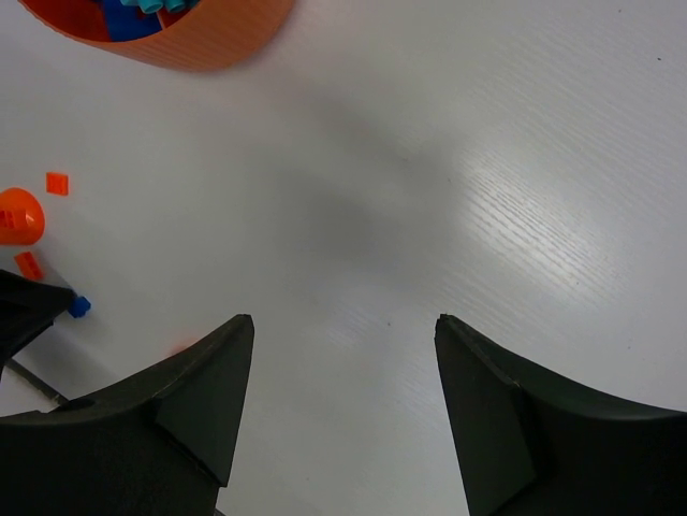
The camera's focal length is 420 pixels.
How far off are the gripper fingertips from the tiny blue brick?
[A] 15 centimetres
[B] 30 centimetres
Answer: B
